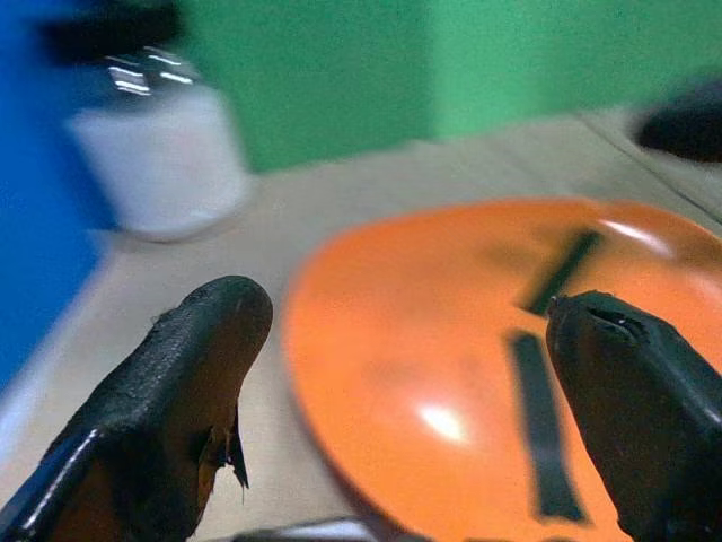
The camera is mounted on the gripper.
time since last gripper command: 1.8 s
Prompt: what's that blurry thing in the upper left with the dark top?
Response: a jar with whitish contents

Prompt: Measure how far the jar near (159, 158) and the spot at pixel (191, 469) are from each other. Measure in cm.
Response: About 30.6 cm

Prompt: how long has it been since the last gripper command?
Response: it's been 1.8 s since the last gripper command.

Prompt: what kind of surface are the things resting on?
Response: a light beige tabletop

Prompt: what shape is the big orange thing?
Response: roundish, with curved edges

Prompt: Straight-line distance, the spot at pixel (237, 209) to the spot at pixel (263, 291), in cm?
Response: About 30.0 cm

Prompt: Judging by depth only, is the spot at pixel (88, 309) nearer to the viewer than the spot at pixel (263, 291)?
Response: No

